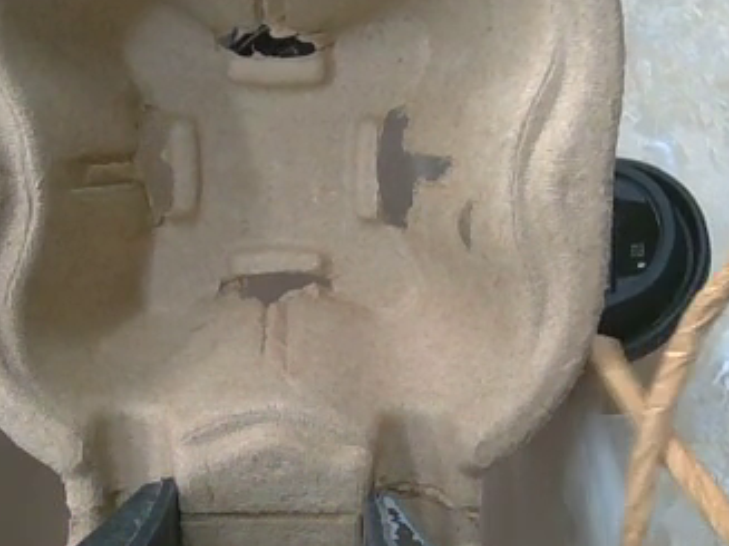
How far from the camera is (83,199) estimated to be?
0.144 metres

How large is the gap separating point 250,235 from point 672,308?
0.646ft

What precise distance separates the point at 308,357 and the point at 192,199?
37mm

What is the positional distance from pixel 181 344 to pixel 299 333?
21 mm

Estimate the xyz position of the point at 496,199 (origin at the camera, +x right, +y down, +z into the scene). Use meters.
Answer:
(0.021, -0.011, 0.142)

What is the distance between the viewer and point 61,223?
140 millimetres

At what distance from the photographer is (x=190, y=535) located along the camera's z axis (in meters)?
0.141

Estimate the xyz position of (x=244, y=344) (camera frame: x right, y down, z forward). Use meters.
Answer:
(-0.021, 0.013, 0.154)

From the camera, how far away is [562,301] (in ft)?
0.449

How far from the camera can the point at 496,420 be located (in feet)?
0.458

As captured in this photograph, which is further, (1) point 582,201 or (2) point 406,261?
(2) point 406,261

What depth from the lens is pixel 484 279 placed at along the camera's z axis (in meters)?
0.147

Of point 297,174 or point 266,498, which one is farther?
point 297,174

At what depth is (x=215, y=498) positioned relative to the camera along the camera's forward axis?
0.461 feet

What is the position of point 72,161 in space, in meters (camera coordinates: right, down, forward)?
(-0.047, -0.018, 0.141)

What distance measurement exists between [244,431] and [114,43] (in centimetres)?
6.9

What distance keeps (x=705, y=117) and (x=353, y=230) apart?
1.149 ft

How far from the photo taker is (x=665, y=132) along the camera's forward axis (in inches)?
18.20

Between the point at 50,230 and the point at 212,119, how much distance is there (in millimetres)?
38

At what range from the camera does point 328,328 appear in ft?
0.514
